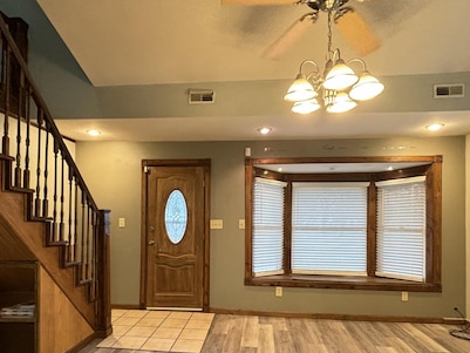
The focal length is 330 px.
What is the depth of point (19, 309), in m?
2.71
